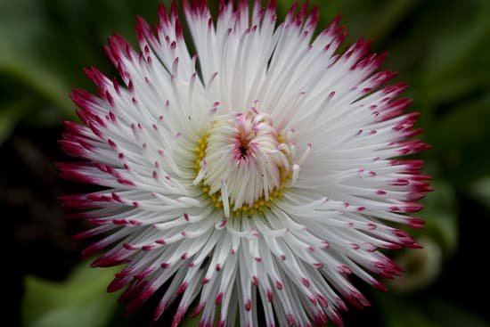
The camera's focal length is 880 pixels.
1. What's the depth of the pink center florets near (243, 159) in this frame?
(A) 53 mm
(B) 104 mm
B
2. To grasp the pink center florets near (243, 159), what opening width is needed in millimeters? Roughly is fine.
13 mm
